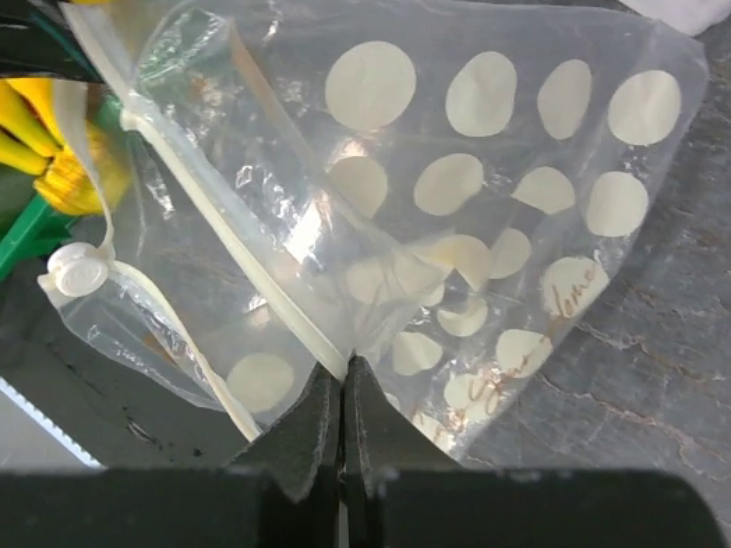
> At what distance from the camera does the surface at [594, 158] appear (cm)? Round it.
Roughly 22 centimeters from the viewpoint.
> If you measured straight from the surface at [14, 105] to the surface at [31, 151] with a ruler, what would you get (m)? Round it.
Straight line: 0.03 meters.
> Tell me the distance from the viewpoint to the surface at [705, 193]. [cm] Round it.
About 30 centimeters.
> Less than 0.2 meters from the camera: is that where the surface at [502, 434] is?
no
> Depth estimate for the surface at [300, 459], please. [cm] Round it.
Approximately 8 centimeters.
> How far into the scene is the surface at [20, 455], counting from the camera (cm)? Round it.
Maybe 46 centimeters.
